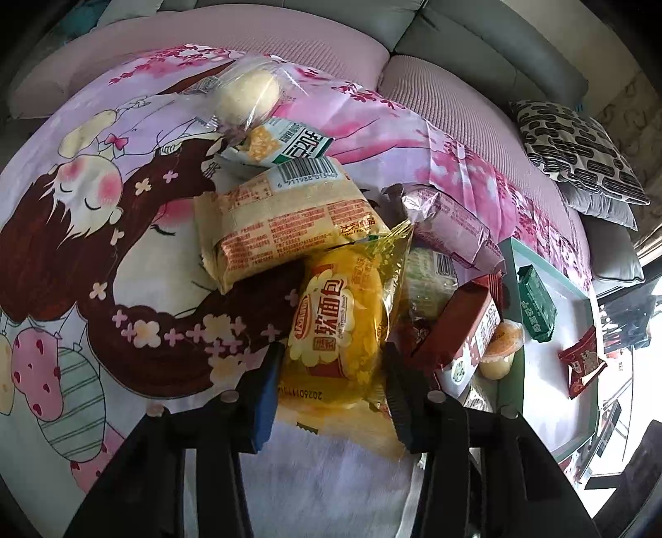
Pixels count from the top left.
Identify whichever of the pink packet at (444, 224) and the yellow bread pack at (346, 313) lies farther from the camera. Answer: The pink packet
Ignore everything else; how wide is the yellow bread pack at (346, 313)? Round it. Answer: Around 4 cm
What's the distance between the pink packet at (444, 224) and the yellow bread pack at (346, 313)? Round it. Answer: Around 10 cm
